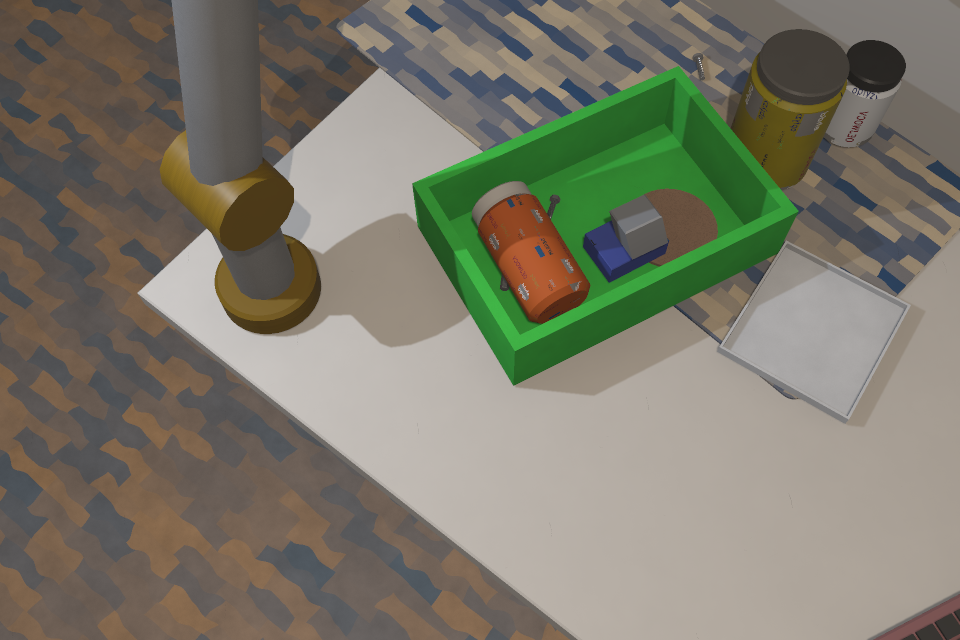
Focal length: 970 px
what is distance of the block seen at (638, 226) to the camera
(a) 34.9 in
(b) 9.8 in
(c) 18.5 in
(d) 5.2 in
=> a
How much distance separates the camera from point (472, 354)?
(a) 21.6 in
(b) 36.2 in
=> b
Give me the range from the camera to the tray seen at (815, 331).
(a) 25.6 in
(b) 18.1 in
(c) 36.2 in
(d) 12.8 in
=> c
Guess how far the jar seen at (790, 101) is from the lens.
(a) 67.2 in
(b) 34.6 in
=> b
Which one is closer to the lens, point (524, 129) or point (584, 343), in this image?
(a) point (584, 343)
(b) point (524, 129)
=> a
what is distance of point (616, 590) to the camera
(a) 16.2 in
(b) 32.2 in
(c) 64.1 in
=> b
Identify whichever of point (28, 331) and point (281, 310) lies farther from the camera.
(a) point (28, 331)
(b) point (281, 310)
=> a
